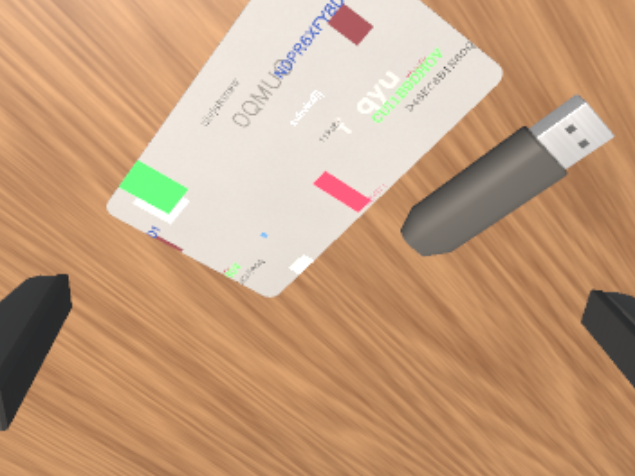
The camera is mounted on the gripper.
**Question:** distance camera the card at [302, 116]
No need to be exact. Don't use digits.
**Answer:** Twelve centimetres

**Question:** Quick check: how far is the plug at [504, 179] from the card at [302, 116]? No need to be exact. Don't use digits.
**Answer:** Five centimetres

**Question:** Find out if the plug at [504, 179] is farther than 5.2 centimetres from the camera
Answer yes or no.
**Answer:** Yes

**Question:** Which of pixel [365, 98] and pixel [195, 283] is at the greater distance from the camera?
**Answer:** Pixel [195, 283]

**Question:** Which of pixel [202, 130] or pixel [518, 314] is the shorter distance from the camera?
**Answer:** Pixel [202, 130]

**Question:** How far is pixel [174, 282] located from pixel [202, 130]? No need to be exact. Don't use digits.
**Answer:** Five centimetres

